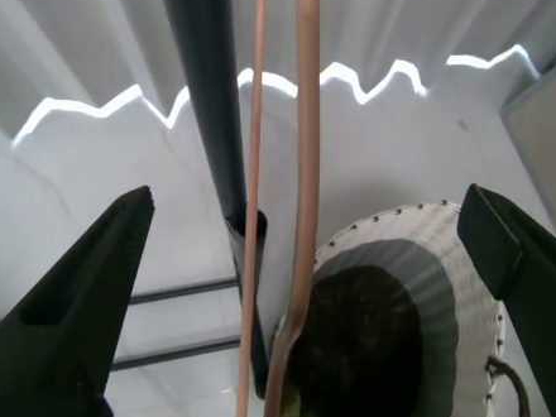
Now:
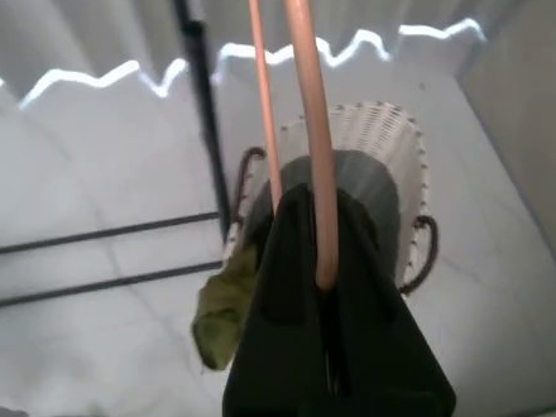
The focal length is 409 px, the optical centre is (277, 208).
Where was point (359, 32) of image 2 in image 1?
[395, 63]
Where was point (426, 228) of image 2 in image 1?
[503, 377]
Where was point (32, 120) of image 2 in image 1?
[24, 163]
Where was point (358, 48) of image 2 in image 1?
[392, 79]
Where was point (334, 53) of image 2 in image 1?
[365, 89]
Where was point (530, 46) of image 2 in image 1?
out of view
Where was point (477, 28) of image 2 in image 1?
[524, 55]
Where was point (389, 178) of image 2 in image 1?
[443, 274]
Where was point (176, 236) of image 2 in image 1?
[189, 306]
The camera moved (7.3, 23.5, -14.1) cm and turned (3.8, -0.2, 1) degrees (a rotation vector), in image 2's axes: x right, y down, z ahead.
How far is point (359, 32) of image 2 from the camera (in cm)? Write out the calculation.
Same point in image 1: (395, 63)
Lens distortion: small
Without the rotation = (395, 63) rotated by (-3.8, 0.2, -1) degrees = (392, 91)
Shift in y = 91 - 32 = 59 px
Pixels from centre = 91 - 208 = -117 px
Depth = (focal length · move down - pixels from centre · move ahead) / shift = (409 · 23.5 - (-117) · (-14.1)) / 59 = (9611.5 - 1649.7) / 59 = 7961.8 / 59 = 134.9 cm
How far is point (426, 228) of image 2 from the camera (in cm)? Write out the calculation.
Same point in image 1: (503, 377)
Lens distortion: small
Without the rotation = (503, 377) rotated by (-3.8, 0.2, -1) degrees = (515, 406)
Shift in y = 406 - 228 = 178 px
Pixels from centre = 406 - 208 = 198 px
Depth = (focal length · move down - pixels from centre · move ahead) / shift = (409 · 23.5 - 198 · (-14.1)) / 178 = (9611.5 - (-2791.8)) / 178 = 12403.3 / 178 = 69.7 cm
